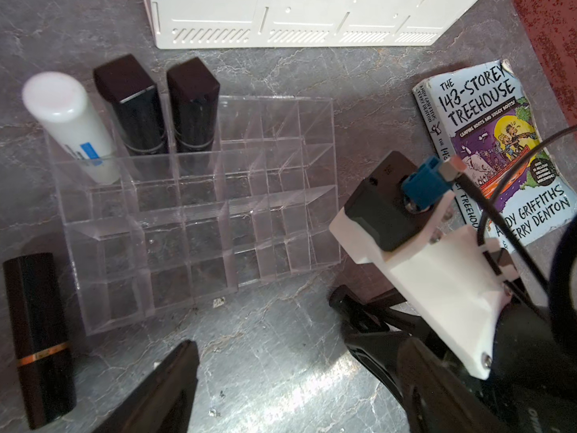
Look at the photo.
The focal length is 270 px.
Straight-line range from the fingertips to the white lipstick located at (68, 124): 11.5 cm.
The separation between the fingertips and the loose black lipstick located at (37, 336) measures 13.9 cm.
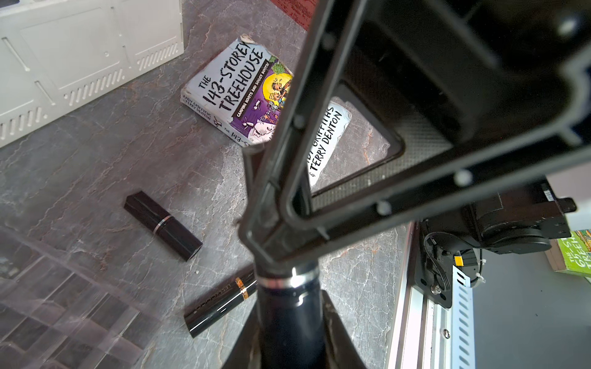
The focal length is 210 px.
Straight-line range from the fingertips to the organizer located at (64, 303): 18.8 cm.
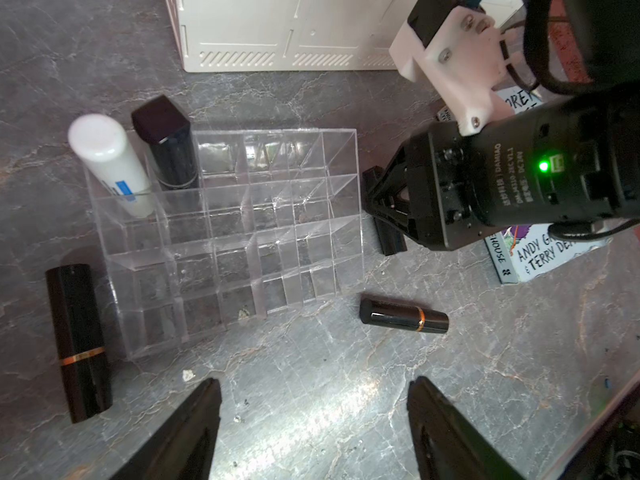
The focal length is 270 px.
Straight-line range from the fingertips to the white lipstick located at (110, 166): 11.2 cm.
